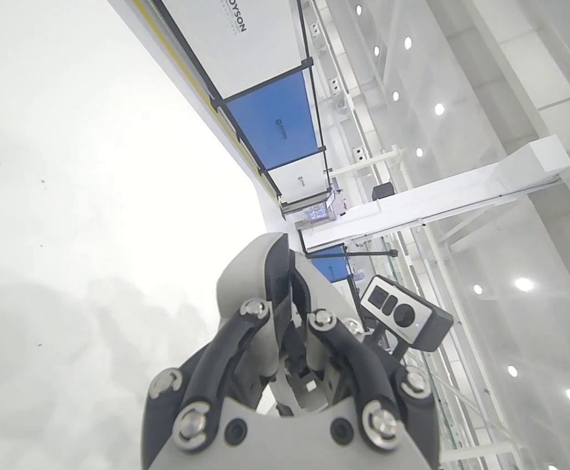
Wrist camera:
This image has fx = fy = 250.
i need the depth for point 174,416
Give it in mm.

65 mm.

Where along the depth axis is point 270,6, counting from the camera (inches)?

57.5 in.

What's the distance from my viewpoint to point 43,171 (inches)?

7.2 in.

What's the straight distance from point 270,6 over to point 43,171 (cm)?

178.2 cm.

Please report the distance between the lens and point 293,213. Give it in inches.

143.1 in.

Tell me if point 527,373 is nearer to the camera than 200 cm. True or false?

False.

